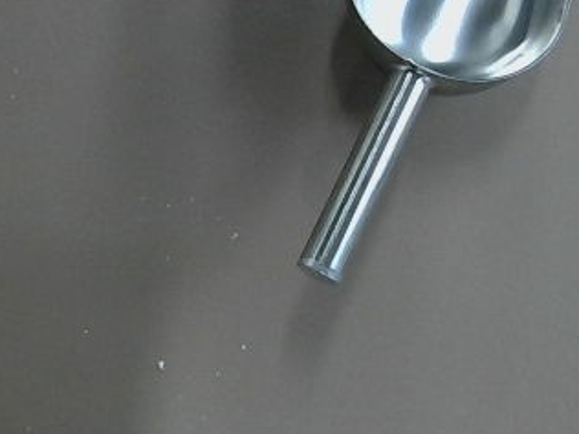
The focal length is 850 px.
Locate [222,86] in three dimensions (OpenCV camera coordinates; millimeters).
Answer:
(-31, -60, 387)

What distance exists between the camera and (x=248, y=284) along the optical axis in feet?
1.254

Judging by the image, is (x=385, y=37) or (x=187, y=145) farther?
(x=187, y=145)

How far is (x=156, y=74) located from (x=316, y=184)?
8.9 centimetres

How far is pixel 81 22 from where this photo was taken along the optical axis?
38.5cm

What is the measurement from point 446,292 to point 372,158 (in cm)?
8.5

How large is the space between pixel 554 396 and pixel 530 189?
92 millimetres

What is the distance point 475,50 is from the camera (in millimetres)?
370

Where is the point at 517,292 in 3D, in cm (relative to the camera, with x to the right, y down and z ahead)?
(10.2, 3.3, 39.1)

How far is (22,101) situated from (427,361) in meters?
0.218

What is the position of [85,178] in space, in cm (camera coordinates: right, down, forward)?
(-9.3, -1.7, 38.0)

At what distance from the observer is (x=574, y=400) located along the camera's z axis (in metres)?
0.389

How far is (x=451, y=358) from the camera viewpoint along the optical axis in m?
0.387

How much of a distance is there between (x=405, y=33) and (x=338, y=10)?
0.044 metres

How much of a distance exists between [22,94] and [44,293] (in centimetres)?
9.2

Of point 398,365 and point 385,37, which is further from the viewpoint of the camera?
point 398,365

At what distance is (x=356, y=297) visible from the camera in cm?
38.5

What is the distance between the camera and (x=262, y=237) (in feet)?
1.261

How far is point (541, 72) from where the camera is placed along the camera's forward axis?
0.398 meters

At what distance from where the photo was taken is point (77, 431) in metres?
0.373
